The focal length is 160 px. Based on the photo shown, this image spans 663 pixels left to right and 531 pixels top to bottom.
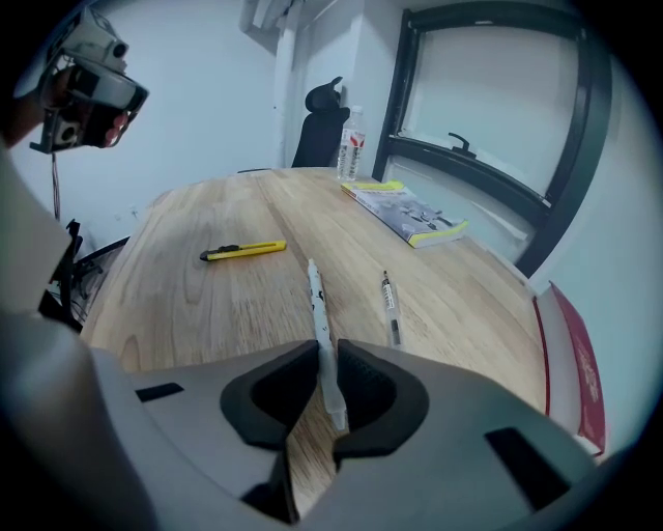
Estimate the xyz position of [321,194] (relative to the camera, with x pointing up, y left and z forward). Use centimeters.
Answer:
(15.9, 1.7, 34.8)

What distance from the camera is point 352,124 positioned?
1.195 ft

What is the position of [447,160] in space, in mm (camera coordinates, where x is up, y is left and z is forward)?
(471, -544, 541)

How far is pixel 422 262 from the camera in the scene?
20.2cm

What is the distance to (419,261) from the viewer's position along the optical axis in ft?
0.668

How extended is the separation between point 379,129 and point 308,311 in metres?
1.061

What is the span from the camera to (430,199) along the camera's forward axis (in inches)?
28.51

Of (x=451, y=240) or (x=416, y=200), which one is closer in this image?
(x=451, y=240)

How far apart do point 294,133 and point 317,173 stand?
97.4 centimetres

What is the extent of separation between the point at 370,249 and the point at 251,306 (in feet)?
0.529

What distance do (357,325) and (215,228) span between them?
24.1 centimetres

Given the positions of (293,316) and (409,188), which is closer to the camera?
(293,316)

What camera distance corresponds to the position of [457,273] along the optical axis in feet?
0.641

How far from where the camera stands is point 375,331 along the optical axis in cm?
12.5

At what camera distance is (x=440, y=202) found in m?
0.677

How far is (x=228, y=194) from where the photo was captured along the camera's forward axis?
0.312m

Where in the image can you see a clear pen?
(390, 304)

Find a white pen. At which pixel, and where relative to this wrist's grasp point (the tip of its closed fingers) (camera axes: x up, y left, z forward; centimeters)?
(319,310), offset (1.3, 0.1, 2.0)
